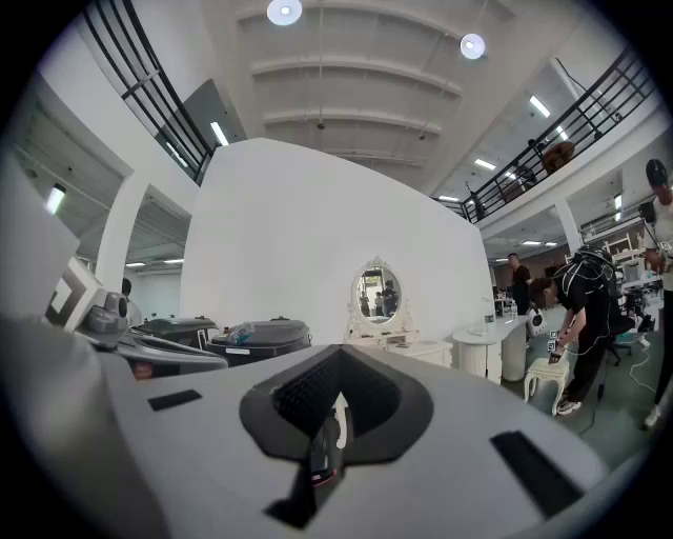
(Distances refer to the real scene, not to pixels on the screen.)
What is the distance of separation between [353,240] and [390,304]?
2.471 feet

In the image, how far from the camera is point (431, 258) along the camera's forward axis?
166.6cm

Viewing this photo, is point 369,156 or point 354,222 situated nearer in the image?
point 354,222

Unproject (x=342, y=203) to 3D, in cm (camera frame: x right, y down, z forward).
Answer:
(2.0, -72.4, 168.0)

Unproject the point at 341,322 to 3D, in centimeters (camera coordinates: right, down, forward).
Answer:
(0.7, 49.5, 142.5)

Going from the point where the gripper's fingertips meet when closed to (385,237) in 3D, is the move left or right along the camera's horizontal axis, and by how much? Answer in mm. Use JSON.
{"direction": "right", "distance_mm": 490}

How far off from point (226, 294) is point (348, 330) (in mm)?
1231

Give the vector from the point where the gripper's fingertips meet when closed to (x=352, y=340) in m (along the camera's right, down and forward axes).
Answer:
(0.115, 0.574, 1.214)

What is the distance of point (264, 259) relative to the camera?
1460 mm

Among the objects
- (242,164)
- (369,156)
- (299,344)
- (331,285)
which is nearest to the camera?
(299,344)

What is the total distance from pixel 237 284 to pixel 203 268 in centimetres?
46.3

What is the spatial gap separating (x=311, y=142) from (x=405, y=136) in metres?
2.964

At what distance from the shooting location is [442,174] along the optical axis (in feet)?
13.157

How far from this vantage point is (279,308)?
4.544 feet

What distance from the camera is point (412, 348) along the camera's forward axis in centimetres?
115.8

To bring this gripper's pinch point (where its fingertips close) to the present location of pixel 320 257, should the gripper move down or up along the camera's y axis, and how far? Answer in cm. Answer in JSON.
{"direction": "up", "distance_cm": 16.7}

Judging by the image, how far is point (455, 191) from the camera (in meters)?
4.329

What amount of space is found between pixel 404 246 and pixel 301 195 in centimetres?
127.3

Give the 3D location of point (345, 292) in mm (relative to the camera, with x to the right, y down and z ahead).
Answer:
(47, 218, 1487)

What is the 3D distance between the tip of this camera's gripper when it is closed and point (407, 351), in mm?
1303

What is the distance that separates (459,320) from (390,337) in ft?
2.968

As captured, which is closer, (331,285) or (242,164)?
(331,285)

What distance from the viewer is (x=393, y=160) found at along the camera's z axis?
15.440ft

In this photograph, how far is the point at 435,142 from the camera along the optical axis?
12.809 ft

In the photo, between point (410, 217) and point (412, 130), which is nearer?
point (410, 217)

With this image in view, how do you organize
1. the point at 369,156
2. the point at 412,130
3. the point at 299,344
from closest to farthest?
the point at 299,344, the point at 412,130, the point at 369,156

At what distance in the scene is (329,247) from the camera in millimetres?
1557
